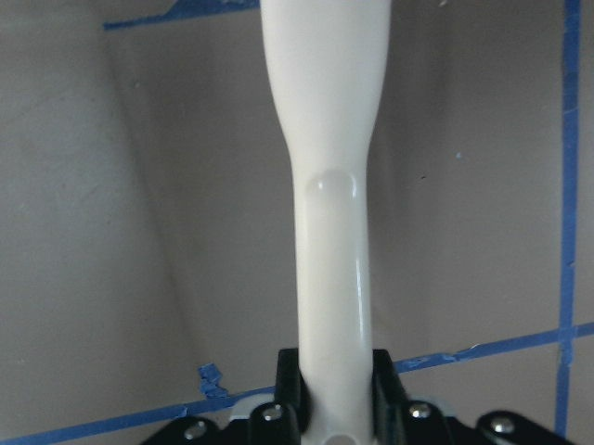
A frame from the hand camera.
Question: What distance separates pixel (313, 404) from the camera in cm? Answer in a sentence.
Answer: Seen from the camera, pixel (313, 404) lies at a depth of 12.7cm.

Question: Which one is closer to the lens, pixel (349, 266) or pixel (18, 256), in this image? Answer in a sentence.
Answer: Checking pixel (349, 266) against pixel (18, 256), the one with less depth is pixel (349, 266).

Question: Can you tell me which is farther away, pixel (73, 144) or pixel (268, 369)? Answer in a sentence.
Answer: Of pixel (73, 144) and pixel (268, 369), the more distant from the viewpoint is pixel (268, 369).

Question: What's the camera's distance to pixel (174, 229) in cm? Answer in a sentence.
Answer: Seen from the camera, pixel (174, 229) lies at a depth of 24.7cm.

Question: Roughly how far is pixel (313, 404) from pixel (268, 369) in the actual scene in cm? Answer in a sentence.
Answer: As the crow flies, pixel (313, 404) to pixel (268, 369) is 16.1cm.

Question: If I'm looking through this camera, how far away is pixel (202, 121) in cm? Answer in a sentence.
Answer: Measured from the camera, pixel (202, 121) is 23.1cm away.

